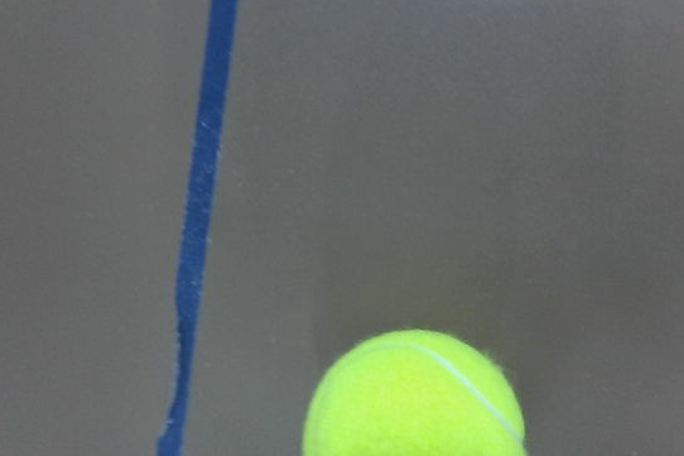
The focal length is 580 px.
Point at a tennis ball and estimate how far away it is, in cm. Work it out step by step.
Location: (414, 433)
Edges: (306, 424), (523, 424)
Size in the image = 523 - 306 = 217 px
Physical size: about 6.7 cm
Depth = focal length * physical size / size in the image = 580 * 6.7 / 217 = 17.9 cm
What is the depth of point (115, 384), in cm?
21.4
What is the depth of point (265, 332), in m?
0.208
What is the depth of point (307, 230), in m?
0.203
